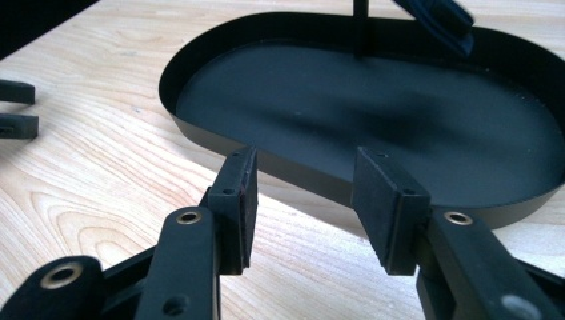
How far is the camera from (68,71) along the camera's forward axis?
36.3cm

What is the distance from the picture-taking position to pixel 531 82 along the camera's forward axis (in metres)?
0.189

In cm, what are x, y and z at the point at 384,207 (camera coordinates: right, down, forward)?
(2.9, 1.3, 8.1)

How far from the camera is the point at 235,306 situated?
15.0 cm

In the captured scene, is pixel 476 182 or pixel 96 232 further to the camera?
pixel 96 232

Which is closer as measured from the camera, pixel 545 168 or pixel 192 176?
pixel 545 168

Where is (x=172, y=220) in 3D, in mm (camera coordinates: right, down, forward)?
(-26, 14, 70)

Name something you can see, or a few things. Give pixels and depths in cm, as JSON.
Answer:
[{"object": "black oval tray", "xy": [279, 167], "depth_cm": 18.0}]

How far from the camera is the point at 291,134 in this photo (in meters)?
0.215

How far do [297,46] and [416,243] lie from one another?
0.249 metres

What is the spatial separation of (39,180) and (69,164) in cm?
2.6

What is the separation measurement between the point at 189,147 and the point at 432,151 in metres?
0.175

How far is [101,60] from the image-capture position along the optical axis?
36.3cm

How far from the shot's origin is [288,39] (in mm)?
291

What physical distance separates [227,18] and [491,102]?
0.307m

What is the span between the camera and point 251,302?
0.492ft

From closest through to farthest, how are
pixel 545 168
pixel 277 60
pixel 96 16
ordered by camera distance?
1. pixel 545 168
2. pixel 277 60
3. pixel 96 16

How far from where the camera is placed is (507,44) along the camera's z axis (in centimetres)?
19.1
